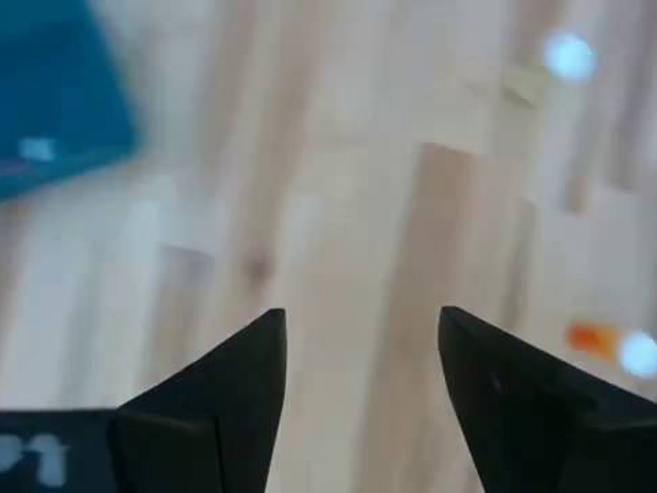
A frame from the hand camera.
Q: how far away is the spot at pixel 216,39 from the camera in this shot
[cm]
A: 33.1 centimeters
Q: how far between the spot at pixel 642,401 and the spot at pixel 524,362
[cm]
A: 1.7 centimeters
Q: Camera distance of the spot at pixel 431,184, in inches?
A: 13.6 inches
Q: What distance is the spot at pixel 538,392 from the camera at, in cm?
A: 6.4 centimeters
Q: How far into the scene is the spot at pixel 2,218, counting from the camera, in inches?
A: 12.4 inches
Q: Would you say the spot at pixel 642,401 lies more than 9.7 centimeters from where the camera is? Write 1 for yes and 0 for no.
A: 0
